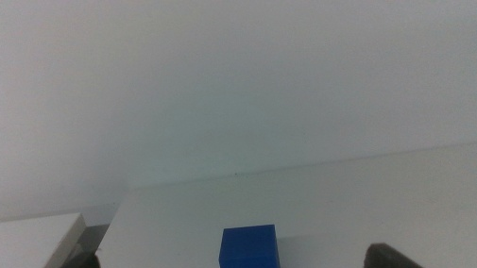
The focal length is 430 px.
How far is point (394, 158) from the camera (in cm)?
61.2
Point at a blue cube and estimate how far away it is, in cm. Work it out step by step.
Pixel: (249, 264)
Edges: (220, 267), (279, 262)
Size in the image = √((279 - 220)² + (267 - 262)²) = 59 px
Actual size ≈ 5.2 cm
Depth = focal length × actual size / size in the image = 430 × 5.2 / 59 = 37.9 cm
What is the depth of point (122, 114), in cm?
61.5
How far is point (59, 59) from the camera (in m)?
0.58
